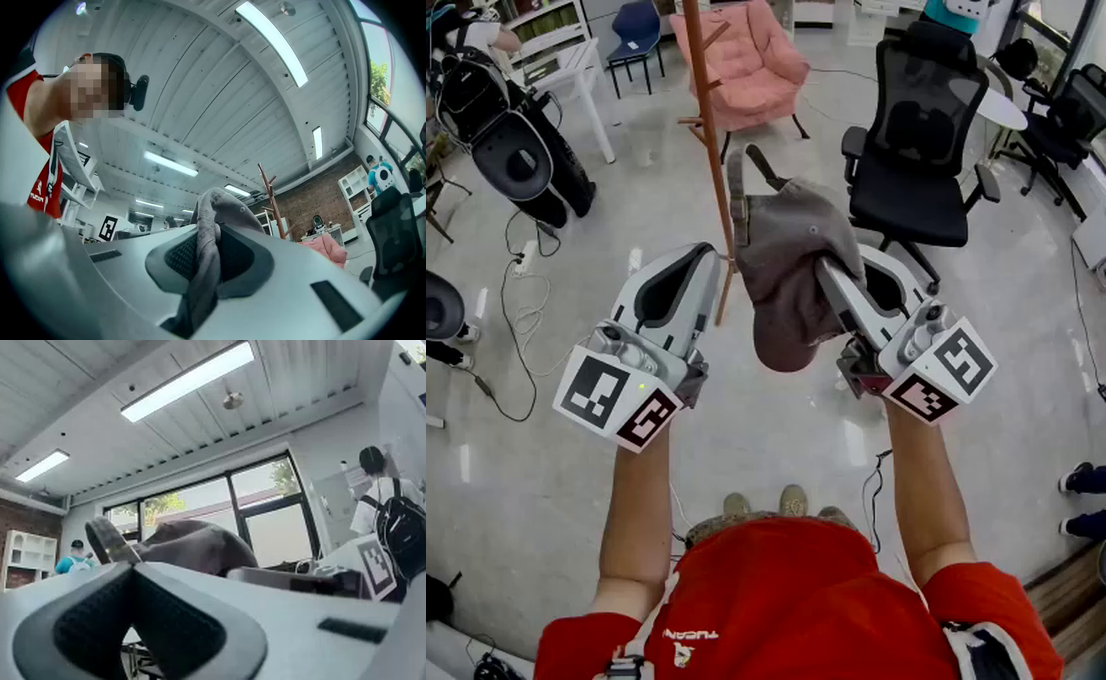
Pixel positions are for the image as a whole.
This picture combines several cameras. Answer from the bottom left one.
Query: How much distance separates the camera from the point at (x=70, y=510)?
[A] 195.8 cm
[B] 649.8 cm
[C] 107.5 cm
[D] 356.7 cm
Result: [D] 356.7 cm
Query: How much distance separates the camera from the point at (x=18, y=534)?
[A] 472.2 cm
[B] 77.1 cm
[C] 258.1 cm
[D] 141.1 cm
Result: [C] 258.1 cm
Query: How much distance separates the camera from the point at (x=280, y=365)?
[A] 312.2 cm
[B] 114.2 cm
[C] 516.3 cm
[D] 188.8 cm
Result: [D] 188.8 cm
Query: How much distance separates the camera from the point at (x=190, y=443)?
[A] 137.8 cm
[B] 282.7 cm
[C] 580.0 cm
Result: [B] 282.7 cm
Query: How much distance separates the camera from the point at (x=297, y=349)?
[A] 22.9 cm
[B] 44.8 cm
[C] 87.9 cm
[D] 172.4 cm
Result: [D] 172.4 cm
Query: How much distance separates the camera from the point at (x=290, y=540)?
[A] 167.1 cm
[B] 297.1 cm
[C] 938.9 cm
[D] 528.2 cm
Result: [B] 297.1 cm
